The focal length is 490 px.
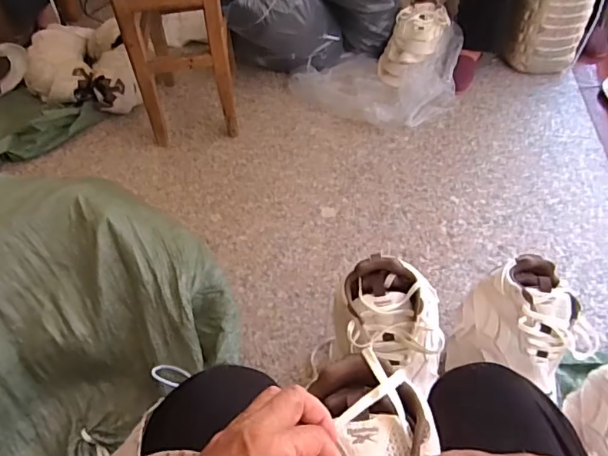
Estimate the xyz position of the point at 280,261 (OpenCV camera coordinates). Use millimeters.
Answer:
(-49, 69, 1012)

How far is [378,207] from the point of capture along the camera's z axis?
111.1 cm

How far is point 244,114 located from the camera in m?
1.31

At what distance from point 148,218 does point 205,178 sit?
1.071ft

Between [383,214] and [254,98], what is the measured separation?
532mm

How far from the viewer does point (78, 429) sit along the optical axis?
77.4 centimetres

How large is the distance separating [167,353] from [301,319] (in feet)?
0.85

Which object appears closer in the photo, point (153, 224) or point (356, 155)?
point (153, 224)

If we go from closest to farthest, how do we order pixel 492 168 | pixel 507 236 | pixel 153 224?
pixel 153 224 → pixel 507 236 → pixel 492 168

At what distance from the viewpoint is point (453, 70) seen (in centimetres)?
136.3

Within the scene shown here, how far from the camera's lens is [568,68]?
144.0 cm

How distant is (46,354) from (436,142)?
0.98 meters

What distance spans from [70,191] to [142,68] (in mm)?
404

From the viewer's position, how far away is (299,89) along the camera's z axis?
4.524ft

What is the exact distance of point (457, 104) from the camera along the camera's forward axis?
4.365 feet

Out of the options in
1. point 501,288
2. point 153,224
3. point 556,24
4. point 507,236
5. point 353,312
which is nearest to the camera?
point 353,312

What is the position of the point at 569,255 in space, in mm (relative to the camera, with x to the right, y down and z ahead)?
(536, 54, 1028)

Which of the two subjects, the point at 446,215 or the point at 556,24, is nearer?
the point at 446,215

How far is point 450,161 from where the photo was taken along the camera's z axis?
1198 mm

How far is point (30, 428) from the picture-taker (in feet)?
2.55

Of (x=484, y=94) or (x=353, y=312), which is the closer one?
(x=353, y=312)

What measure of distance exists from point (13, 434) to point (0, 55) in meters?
1.05

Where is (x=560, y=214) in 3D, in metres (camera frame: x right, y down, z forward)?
(0.559, -0.032, 1.103)
